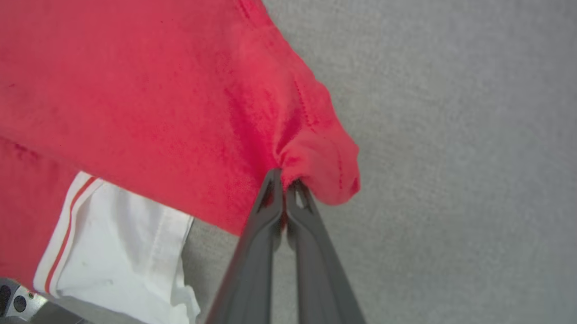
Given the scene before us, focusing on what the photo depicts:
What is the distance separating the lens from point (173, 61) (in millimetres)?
166

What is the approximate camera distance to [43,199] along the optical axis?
17.0 cm

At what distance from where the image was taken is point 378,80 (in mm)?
174

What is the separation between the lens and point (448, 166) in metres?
0.177

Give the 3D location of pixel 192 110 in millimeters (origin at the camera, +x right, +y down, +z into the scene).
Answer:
(-65, -35, 167)

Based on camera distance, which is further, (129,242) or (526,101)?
(526,101)

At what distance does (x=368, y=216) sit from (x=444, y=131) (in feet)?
0.266

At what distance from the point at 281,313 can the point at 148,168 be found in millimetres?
138

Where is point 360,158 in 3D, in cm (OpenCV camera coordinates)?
(4.9, -0.2, 17.3)

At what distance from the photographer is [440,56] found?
0.587 ft

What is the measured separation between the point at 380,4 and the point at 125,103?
0.192 meters

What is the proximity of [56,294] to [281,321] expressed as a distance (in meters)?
0.165

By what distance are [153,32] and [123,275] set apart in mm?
166

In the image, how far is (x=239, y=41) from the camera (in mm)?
166

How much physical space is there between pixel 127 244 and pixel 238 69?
0.457ft

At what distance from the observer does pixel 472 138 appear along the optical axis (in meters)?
0.179

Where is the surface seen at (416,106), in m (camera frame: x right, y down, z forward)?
(0.090, -0.039, 0.176)

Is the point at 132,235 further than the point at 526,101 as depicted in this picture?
No

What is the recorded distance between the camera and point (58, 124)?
0.165 m

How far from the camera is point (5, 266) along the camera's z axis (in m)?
0.167
